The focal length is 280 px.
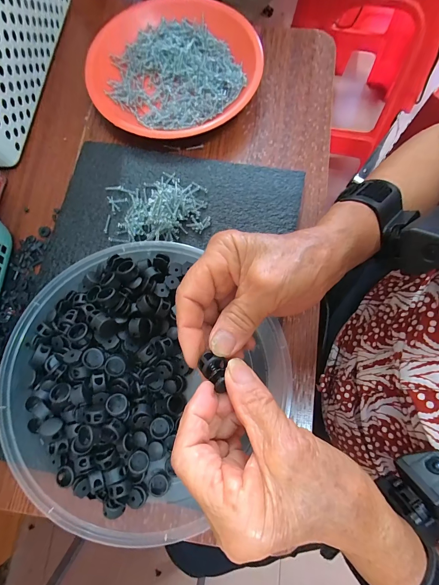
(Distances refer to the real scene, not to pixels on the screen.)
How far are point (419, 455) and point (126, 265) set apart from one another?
10.52 inches

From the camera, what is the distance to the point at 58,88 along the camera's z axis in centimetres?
37.8

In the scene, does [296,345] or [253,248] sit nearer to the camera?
[253,248]

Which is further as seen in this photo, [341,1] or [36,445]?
[341,1]

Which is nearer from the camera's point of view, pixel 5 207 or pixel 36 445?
pixel 36 445

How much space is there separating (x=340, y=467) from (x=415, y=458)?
0.09 metres

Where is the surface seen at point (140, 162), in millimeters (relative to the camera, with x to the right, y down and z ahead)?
(-87, -136, 325)

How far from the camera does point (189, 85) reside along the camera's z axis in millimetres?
350

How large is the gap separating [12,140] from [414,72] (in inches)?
32.02

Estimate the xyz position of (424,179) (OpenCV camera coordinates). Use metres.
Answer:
(0.167, -0.087, 0.236)

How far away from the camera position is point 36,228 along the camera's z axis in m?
0.32

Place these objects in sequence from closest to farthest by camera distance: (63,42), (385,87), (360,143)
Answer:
1. (63,42)
2. (360,143)
3. (385,87)

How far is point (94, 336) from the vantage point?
22.7 centimetres

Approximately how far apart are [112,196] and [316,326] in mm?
251

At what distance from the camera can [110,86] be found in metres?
0.35

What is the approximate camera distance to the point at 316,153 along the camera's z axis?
335mm

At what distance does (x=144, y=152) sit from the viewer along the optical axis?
33.0 cm

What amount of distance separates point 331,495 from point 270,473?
30 millimetres

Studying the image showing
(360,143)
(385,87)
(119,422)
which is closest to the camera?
(119,422)

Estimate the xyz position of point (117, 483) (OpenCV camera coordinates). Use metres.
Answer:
(-0.080, 0.152, 0.198)

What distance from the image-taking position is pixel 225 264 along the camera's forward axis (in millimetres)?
174

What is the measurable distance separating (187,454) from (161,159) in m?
0.30

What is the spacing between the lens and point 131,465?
211 millimetres
